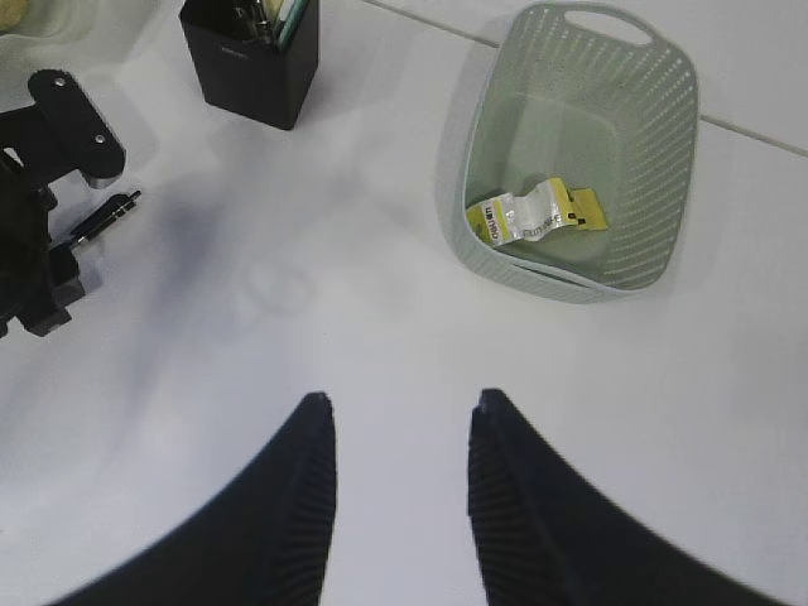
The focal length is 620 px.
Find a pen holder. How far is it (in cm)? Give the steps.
Pixel: (256, 81)
Endpoints: (195, 65), (317, 65)
Apparent size = 317 - 195 = 122 px
True size ≈ 9.6 cm
Depth = focal length · true size / apparent size = 620 · 9.6 / 122 = 48.8 cm
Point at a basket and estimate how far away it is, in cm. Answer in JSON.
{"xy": [582, 106], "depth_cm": 53.9}
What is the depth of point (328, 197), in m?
0.497
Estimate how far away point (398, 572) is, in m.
0.429
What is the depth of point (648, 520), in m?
0.457
